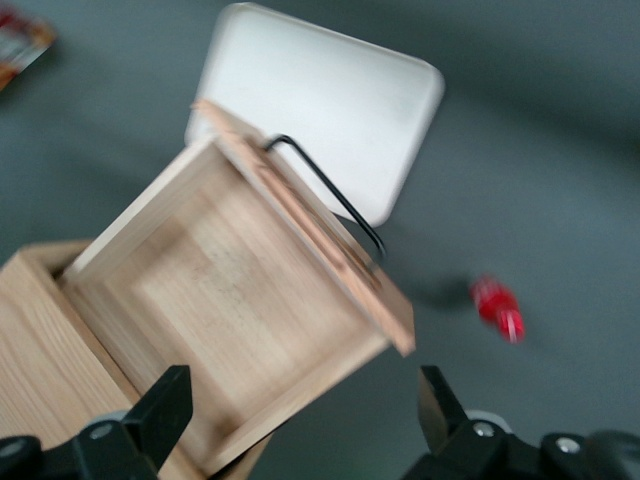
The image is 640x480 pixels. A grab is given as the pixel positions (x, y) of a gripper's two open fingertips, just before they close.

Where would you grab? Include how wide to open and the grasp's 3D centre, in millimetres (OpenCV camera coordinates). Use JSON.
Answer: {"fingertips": [[485, 325], [519, 301]], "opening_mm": 51, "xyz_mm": [221, 91, 477]}

